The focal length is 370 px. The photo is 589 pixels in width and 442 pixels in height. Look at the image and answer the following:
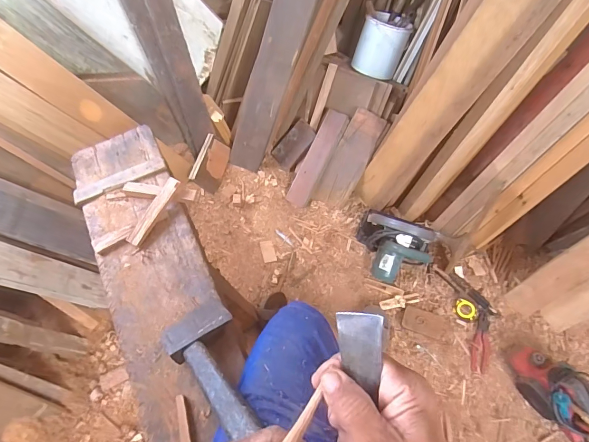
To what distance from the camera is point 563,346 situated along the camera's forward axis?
1164mm

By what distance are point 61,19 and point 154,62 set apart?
10.66 inches

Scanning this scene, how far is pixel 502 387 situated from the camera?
3.684 feet

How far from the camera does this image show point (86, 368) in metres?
1.082

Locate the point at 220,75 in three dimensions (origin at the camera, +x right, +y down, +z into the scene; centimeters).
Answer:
(-30.6, -59.9, 153.0)

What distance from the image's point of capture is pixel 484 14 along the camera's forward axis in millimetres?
889

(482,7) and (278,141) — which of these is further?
(278,141)

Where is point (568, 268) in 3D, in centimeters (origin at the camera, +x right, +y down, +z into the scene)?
(80.9, 13.9, 109.6)

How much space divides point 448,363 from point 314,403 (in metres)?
1.032

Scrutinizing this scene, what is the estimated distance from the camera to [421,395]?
0.836 ft

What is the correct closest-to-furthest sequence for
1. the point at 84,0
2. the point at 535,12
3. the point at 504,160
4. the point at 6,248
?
the point at 535,12
the point at 6,248
the point at 504,160
the point at 84,0

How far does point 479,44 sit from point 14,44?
48.30 inches

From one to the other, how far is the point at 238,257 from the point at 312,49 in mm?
751

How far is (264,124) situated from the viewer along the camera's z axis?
4.359 ft

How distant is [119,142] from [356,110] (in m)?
0.836

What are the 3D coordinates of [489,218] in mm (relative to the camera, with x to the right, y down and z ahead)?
(608, -8, 1162)

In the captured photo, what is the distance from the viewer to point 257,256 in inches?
52.48

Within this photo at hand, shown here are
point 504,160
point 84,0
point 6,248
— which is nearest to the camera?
point 6,248

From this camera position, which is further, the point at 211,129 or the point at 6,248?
the point at 211,129

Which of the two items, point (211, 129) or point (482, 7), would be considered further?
point (211, 129)

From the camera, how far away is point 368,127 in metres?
1.320

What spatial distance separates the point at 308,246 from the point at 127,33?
0.999 metres

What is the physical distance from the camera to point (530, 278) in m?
1.207
